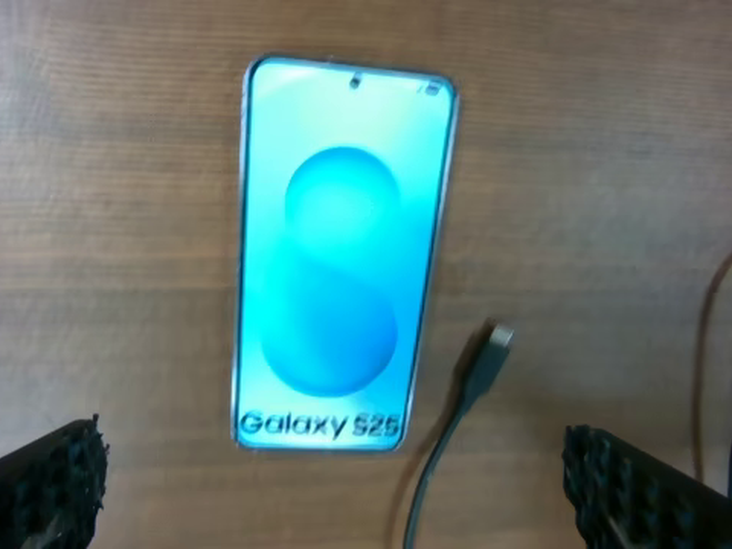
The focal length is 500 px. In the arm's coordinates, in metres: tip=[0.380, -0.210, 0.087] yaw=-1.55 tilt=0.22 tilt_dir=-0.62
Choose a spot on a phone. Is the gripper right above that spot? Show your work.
Phone: at (348, 127)
Where the gripper would land: (308, 301)
Error right in the image ≈ 0.013 m
Error up in the image ≈ 0.062 m
Image right, in the arm's axes = (cos(yaw), sin(yaw)) = (cos(-1.55), sin(-1.55)) = (0.021, -1.000)
Image up, in the arm's axes = (-sin(yaw), cos(yaw)) = (1.000, 0.021)
Move = error right × image right + error up × image up = 0.013 × (0.021, -1.000) + 0.062 × (1.000, 0.021) = (0.062, -0.012) m
Goal = tip + move = (0.380, -0.210) + (0.062, -0.012) = (0.442, -0.222) m
Distance to move = √(0.062² + (-0.012)²) = 0.063 m
Lined up (within 0.02 m)? 0.063 ≥ 0.02, so no
